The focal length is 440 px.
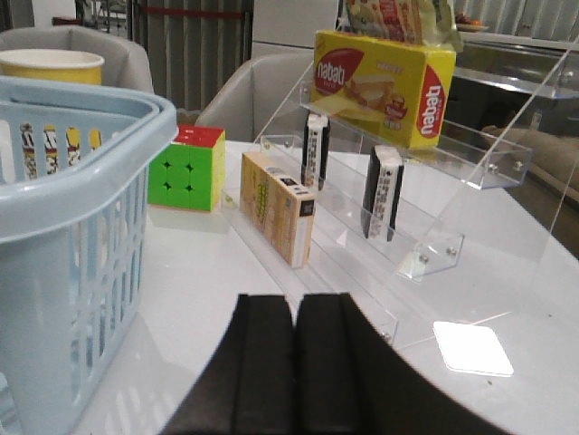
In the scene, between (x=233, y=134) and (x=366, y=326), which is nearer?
(x=366, y=326)

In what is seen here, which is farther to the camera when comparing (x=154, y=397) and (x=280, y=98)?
(x=280, y=98)

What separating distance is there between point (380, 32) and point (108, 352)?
425 millimetres

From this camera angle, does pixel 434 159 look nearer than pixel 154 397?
No

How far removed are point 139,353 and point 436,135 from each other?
13.22 inches

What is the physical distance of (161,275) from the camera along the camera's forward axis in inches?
18.12

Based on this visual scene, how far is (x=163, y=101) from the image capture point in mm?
354

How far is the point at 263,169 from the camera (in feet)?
1.70

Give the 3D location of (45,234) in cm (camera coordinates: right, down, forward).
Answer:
(-11.0, 1.2, 20.5)

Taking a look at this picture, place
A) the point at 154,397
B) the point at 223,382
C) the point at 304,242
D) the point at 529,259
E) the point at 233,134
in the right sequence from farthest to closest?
1. the point at 233,134
2. the point at 529,259
3. the point at 304,242
4. the point at 154,397
5. the point at 223,382

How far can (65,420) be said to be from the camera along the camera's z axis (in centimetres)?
27.4

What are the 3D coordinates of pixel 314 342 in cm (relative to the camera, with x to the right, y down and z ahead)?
(0.6, 2.8, 9.3)

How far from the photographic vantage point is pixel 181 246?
0.52m

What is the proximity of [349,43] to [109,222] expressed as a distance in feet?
1.10

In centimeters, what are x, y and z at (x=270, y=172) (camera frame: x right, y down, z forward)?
(-1.8, -3.9, 51.2)

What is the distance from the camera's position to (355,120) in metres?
0.50

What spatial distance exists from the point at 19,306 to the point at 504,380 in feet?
1.17

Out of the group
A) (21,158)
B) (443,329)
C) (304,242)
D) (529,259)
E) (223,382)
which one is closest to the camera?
(223,382)

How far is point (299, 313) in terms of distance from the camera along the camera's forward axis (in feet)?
0.34

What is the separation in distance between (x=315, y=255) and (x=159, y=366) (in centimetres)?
22.6

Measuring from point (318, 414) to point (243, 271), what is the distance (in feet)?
1.34

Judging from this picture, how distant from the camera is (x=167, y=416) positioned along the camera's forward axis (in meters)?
0.31

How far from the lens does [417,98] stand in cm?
41.5
